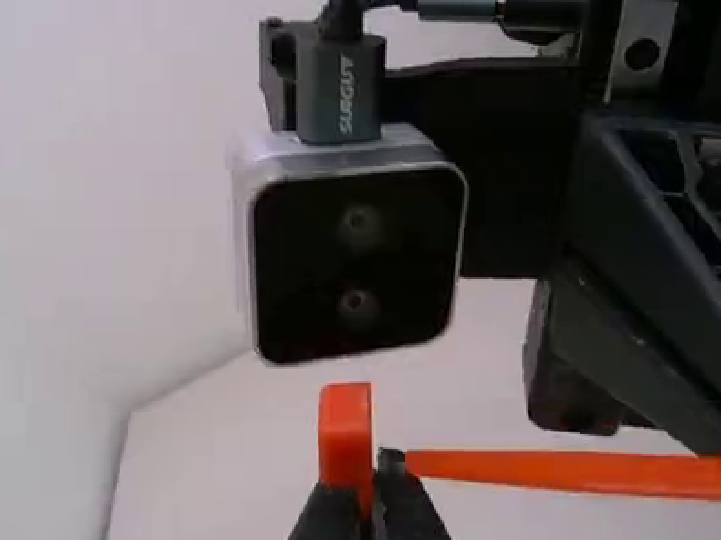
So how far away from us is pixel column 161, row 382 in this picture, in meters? 0.973
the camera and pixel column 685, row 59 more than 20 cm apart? No
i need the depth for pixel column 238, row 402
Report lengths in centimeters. 87.8
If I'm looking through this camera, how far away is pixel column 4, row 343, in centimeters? 80.5
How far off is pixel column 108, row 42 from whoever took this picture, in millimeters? 788
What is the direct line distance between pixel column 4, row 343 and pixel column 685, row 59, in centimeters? 82.8
